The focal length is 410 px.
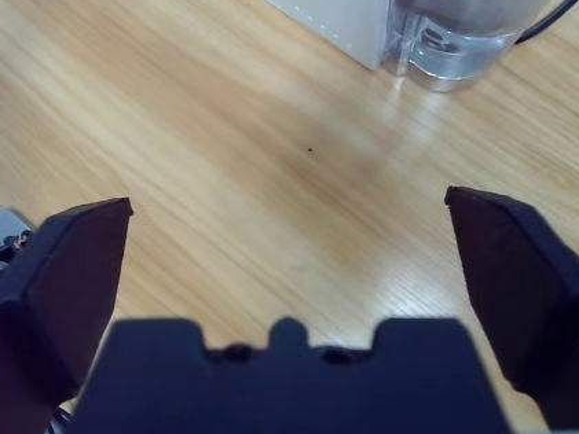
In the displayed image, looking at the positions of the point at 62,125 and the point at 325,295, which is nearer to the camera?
the point at 325,295

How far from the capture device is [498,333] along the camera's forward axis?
9.4cm

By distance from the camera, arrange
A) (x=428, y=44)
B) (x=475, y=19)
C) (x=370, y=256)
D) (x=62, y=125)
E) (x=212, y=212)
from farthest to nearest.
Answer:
(x=62, y=125) > (x=212, y=212) > (x=370, y=256) > (x=428, y=44) > (x=475, y=19)

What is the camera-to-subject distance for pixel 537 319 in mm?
79

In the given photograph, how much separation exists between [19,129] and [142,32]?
0.141m

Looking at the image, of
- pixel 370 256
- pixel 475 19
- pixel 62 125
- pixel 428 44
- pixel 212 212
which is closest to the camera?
pixel 475 19

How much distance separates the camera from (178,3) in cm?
33.9

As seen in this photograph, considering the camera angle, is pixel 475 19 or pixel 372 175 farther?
pixel 372 175

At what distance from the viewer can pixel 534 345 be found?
80 millimetres

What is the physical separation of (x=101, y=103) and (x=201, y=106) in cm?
9.1

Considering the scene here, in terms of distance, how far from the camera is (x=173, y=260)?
1.085 feet

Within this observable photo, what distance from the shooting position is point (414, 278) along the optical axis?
0.976 feet

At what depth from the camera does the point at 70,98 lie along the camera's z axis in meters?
0.353

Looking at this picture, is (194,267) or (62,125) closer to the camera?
(194,267)

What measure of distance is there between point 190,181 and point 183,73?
0.090m

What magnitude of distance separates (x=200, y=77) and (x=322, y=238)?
6.46 inches

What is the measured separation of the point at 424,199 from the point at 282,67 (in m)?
0.149

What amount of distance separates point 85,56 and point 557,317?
390 millimetres

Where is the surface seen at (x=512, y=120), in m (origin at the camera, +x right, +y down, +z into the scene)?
(0.157, -0.068, 0.290)

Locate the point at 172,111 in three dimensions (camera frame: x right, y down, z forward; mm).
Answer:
(-96, -86, 336)

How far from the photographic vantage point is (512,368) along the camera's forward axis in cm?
8.7

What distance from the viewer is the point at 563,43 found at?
0.286m

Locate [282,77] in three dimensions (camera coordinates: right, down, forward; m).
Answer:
(-0.005, -0.109, 0.321)
